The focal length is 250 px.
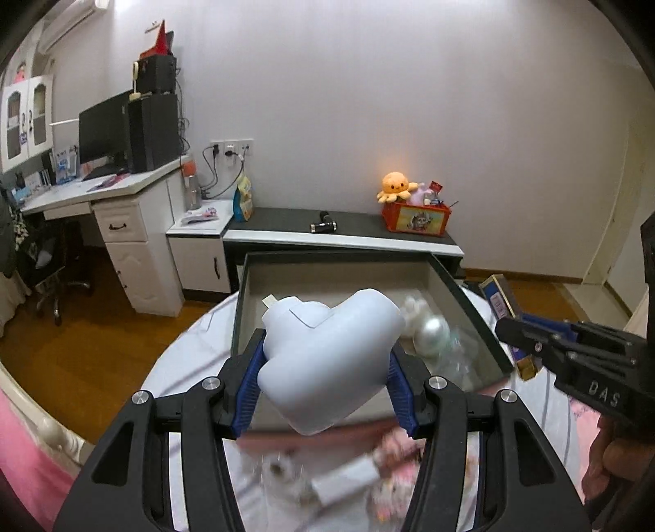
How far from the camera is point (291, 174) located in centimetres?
127.3

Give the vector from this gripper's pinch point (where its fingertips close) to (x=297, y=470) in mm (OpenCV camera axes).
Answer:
(-20, 139, 36)

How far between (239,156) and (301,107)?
0.41 meters

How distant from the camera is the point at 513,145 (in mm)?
1097

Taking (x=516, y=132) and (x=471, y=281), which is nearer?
(x=516, y=132)

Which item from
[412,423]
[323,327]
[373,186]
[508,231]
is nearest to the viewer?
[412,423]

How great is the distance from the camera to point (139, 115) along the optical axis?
73.1 centimetres

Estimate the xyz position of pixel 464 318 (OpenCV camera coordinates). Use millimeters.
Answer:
(185, 63, 284)

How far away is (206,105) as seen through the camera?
101.7 centimetres

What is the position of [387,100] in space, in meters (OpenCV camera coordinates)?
(0.334, -0.853, 1.039)

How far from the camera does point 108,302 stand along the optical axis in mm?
1154

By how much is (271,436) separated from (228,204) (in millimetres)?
1303

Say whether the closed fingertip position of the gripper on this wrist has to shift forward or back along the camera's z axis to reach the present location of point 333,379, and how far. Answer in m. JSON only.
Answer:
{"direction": "back", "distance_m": 0.055}

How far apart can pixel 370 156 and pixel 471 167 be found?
63.6cm

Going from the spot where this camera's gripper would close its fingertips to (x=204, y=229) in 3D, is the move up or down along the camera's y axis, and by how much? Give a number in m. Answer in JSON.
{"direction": "up", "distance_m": 0.217}

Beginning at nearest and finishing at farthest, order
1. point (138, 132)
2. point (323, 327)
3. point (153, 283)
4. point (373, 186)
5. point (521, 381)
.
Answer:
point (323, 327), point (521, 381), point (138, 132), point (153, 283), point (373, 186)

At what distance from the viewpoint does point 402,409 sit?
72mm

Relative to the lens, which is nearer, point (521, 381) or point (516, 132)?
point (521, 381)

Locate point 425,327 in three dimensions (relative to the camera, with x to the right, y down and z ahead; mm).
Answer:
(117, 66, 264)

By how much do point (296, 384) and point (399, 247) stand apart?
1104 mm

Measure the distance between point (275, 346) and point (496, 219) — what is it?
1.83m

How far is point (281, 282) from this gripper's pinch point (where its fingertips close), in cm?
23.0

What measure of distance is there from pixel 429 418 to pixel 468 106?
5.096ft

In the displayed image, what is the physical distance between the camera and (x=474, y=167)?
1220 mm

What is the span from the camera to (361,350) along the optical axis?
80 millimetres

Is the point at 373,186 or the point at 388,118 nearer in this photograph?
the point at 388,118

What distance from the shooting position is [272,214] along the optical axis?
129.3cm
